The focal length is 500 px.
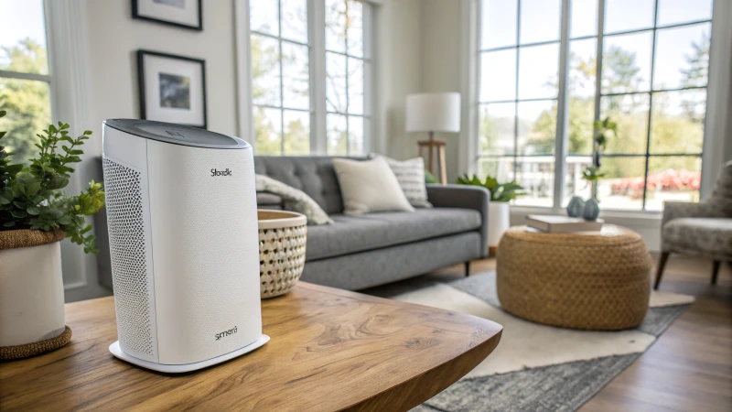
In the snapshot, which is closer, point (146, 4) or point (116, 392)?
point (116, 392)

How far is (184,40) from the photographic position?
289cm

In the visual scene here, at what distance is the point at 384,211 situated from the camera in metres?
3.01

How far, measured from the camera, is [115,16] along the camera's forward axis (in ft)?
8.40

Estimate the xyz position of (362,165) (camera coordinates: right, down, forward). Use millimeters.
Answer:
(-20, -255, 3107)

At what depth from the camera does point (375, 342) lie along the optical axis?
2.11 ft

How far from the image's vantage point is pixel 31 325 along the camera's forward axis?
0.59 m

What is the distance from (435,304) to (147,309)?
210 cm

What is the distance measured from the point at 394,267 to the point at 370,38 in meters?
2.65

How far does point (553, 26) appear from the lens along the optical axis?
4422 mm

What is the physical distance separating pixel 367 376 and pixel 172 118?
2.64 meters

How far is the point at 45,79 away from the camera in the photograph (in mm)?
2385

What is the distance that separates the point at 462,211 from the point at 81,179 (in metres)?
2.12

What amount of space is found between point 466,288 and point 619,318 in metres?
0.92

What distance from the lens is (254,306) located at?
620 millimetres

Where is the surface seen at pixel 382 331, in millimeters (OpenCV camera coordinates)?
(23, 174, 685)

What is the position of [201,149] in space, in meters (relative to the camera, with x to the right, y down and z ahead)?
(-0.18, -0.06, 0.53)

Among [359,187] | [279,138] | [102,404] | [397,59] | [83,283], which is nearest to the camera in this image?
[102,404]

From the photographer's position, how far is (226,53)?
10.3 feet

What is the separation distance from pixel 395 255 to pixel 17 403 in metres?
2.20

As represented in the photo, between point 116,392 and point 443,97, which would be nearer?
point 116,392

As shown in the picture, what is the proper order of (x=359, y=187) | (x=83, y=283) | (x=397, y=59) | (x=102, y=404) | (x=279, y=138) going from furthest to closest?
(x=397, y=59) → (x=279, y=138) → (x=359, y=187) → (x=83, y=283) → (x=102, y=404)
